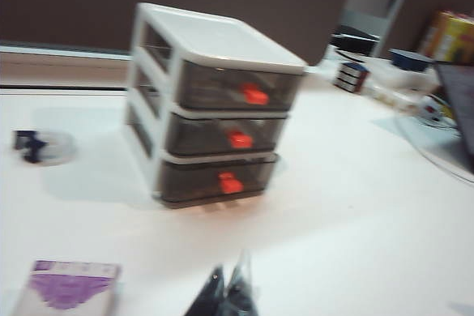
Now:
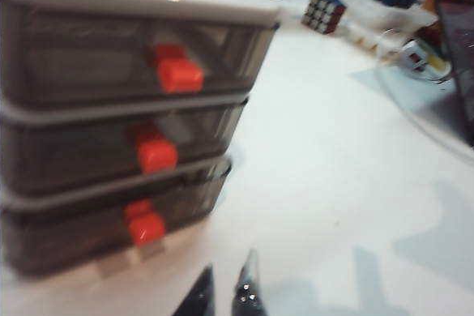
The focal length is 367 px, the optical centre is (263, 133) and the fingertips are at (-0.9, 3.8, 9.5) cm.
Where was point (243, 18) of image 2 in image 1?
[286, 70]
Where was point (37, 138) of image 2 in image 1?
[185, 126]
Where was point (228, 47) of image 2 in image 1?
[276, 89]
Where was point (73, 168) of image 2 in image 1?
[198, 144]
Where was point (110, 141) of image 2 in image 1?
[217, 132]
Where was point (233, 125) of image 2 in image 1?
[278, 132]
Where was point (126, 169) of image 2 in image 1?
[222, 150]
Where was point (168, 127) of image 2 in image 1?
[244, 131]
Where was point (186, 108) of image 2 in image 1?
[254, 118]
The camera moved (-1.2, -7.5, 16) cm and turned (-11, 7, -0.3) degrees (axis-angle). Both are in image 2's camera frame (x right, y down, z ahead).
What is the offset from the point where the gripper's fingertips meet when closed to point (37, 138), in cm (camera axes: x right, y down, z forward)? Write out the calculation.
Same point in image 1: (185, 126)
Lens distortion: small
Corrected for the turn = (185, 126) rotated by (11, -7, 0.3) degrees = (134, 52)
Shift in x = 134 - 37 = 97 px
Pixels from centre = 134 - 263 = -129 px
Depth = (focal length * move right - pixels from centre * move ahead) / shift = (367 * (-1.2) - (-129) * 16) / 97 = (-440.4 - (-2064)) / 97 = 1623.6 / 97 = 16.7 cm
Right of the camera = (x - centre x) * depth / focal length = (37 - 263) * 16.7 / 367 = -10.3 cm
Down from the camera = (y - centre y) * depth / focal length = (138 - 133) * 16.7 / 367 = 0.2 cm
Offset = (right, down, depth) - fingertips = (-10.3, 0.2, 16.7) - (-0.9, 3.8, 9.5) = (-9.4, -3.6, 7.2) cm
Between the fingers? no
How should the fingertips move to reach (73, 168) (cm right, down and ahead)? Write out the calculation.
Same point in image 1: (198, 144)
Lens distortion: small
Corrected for the turn = (198, 144) rotated by (11, -7, 0.3) degrees = (149, 72)
Shift in y = 72 - 168 = -96 px
Pixels from centre = 72 - 133 = -61 px
Depth = (focal length * move down - pixels from centre * move ahead) / shift = (367 * (-7.5) - (-61) * 16) / (-96) = (-2752.5 - (-976)) / (-96) = -1776.5 / (-96) = 18.5 cm
Right of the camera = (x - centre x) * depth / focal length = (73 - 263) * 18.5 / 367 = -9.6 cm
Down from the camera = (y - centre y) * depth / focal length = (168 - 133) * 18.5 / 367 = 1.8 cm
Offset = (right, down, depth) - fingertips = (-9.6, 1.8, 18.5) - (-0.9, 3.8, 9.5) = (-8.7, -2.0, 9.0) cm
Between the fingers? no
